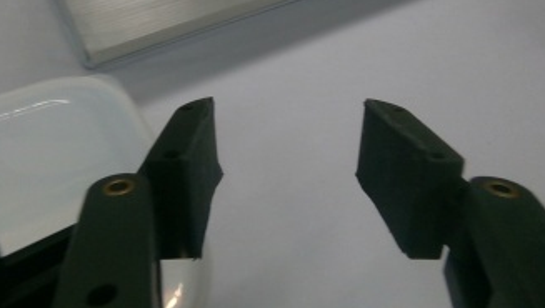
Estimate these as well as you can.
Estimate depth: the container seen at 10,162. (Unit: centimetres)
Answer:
18.7 cm
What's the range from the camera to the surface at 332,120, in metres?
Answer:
0.221 m
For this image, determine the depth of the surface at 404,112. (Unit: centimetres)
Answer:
10.1 cm
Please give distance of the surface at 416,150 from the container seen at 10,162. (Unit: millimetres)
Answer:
200 mm
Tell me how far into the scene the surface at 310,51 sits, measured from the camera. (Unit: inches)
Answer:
10.0 in
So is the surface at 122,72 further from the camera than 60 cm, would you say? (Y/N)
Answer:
N
